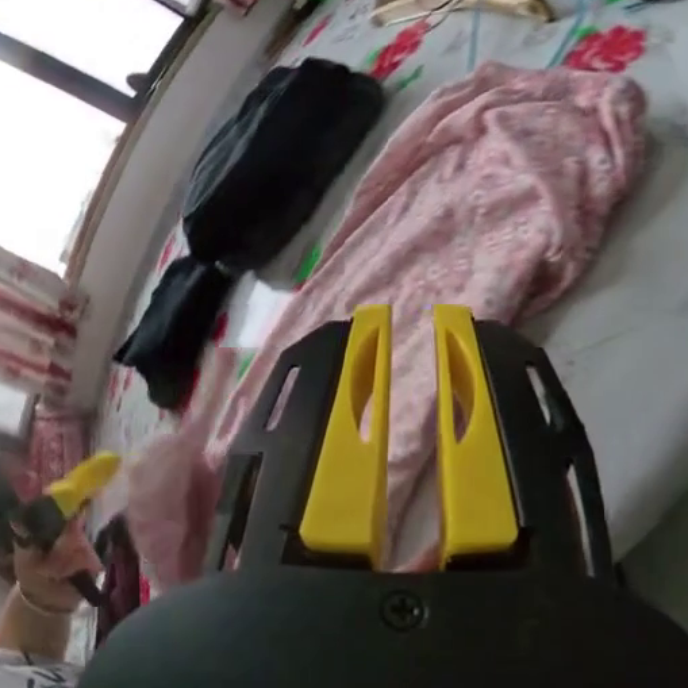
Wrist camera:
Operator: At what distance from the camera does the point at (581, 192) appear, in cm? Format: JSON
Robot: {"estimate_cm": 22.5}
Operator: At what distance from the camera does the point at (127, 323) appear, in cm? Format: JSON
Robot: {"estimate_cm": 205.4}
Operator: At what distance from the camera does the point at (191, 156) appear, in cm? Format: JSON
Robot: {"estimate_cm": 183.2}
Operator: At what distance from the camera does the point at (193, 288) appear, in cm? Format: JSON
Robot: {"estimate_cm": 81.5}
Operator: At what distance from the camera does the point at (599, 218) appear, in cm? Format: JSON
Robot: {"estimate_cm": 22.5}
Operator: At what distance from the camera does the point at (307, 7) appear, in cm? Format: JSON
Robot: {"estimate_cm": 144.9}
